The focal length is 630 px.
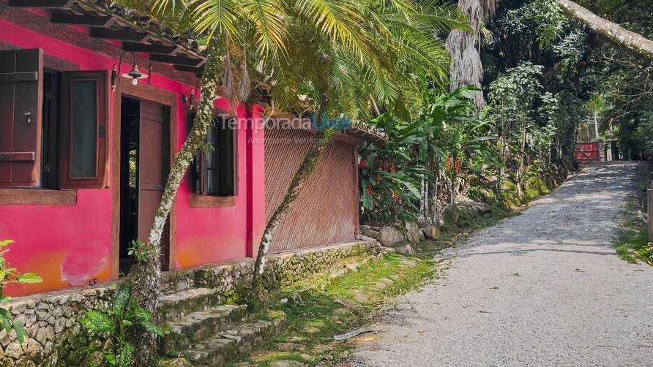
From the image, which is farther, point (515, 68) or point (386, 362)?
point (515, 68)

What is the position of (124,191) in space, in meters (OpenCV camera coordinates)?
(-3.14, 0.12, 9.58)

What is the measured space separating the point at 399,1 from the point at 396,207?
9.20m

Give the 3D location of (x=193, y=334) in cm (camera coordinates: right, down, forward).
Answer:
(-133, 151, 628)

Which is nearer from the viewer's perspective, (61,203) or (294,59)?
(61,203)

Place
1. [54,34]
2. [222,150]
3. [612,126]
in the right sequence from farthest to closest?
[612,126] > [222,150] > [54,34]

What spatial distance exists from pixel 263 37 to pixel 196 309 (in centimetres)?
323

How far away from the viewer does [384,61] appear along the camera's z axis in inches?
265

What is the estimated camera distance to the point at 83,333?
5.43 m

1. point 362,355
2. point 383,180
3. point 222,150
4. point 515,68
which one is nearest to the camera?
point 362,355

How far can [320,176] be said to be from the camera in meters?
12.0

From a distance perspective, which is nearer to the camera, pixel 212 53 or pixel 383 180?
pixel 212 53

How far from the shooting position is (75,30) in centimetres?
585

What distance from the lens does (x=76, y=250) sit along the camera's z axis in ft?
19.5

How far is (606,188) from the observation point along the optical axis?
22106mm

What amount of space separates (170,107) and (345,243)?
6177mm

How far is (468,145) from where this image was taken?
56.5 feet

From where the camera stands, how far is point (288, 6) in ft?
20.0

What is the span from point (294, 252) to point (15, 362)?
19.2ft

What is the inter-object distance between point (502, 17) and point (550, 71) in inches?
112

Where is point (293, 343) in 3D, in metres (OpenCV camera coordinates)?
(-0.38, 1.82, 7.18)

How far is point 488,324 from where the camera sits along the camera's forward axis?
301 inches

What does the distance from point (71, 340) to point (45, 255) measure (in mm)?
808
